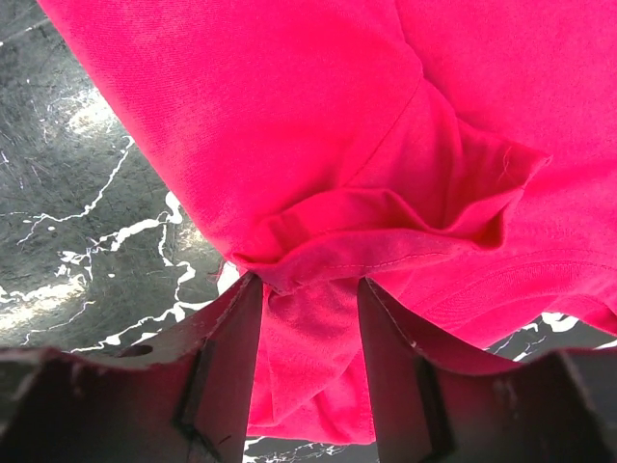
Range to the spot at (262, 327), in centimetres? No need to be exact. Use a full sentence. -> Measured from the camera, the spot at (262, 327) is 16 centimeters away.
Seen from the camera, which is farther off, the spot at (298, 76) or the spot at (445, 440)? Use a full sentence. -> Between the spot at (298, 76) and the spot at (445, 440), the object deeper in the scene is the spot at (298, 76).
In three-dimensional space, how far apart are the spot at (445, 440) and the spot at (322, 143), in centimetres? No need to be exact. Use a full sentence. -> The distance separating the spot at (445, 440) and the spot at (322, 143) is roughly 11 centimeters.
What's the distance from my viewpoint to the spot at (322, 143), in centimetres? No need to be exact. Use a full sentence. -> The spot at (322, 143) is at a depth of 14 centimeters.
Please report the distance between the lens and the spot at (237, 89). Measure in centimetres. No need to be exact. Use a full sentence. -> The spot at (237, 89) is at a depth of 13 centimeters.
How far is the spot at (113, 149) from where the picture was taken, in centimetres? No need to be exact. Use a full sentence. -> The camera sees the spot at (113, 149) at a depth of 14 centimeters.
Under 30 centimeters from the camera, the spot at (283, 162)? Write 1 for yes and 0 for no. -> 1
